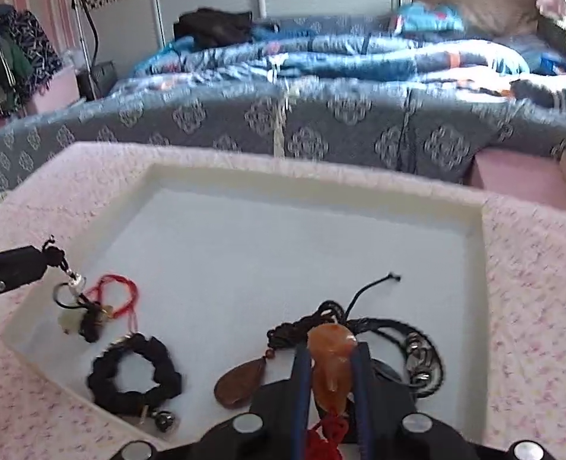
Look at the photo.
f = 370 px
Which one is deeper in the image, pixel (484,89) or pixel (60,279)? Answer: pixel (484,89)
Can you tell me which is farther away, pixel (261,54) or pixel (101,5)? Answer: pixel (101,5)
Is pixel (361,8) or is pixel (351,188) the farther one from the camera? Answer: pixel (361,8)
